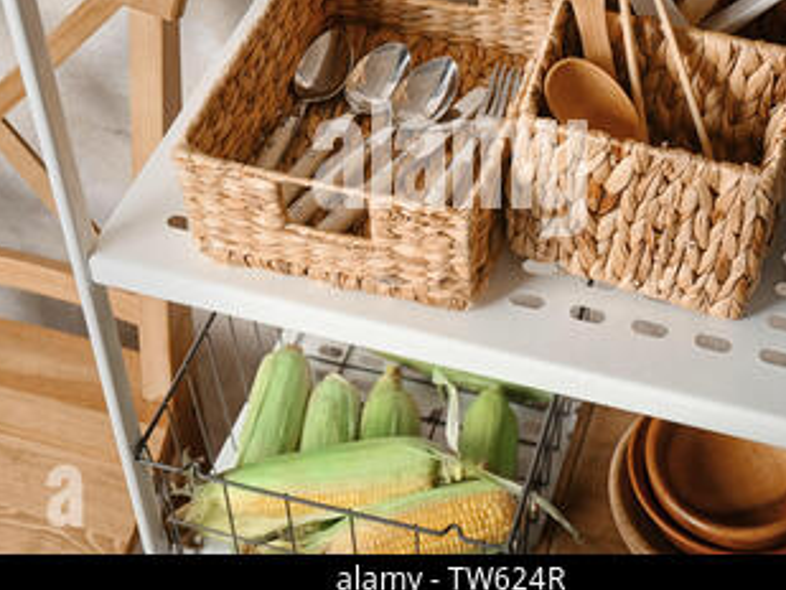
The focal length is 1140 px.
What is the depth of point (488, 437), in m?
1.228
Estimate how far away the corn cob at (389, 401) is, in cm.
124.0
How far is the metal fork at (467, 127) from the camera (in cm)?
98.4
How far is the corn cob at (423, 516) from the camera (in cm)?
115.6
